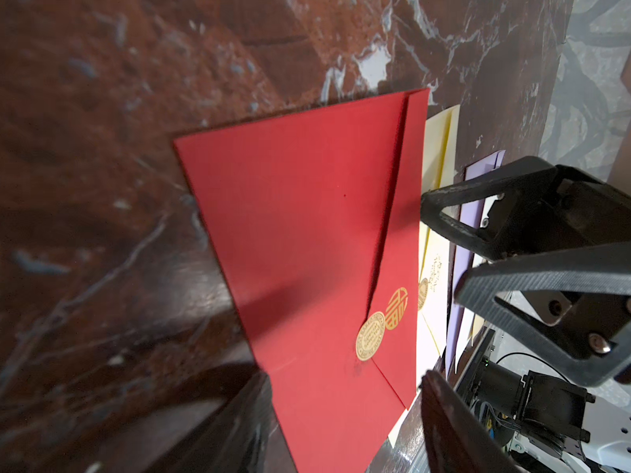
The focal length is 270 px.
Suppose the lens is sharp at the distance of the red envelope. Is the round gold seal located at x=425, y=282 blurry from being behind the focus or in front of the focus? behind the focus
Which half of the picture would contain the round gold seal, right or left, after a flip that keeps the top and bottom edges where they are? left
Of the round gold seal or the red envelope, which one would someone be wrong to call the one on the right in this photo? the red envelope
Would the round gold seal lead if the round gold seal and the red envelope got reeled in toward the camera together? no
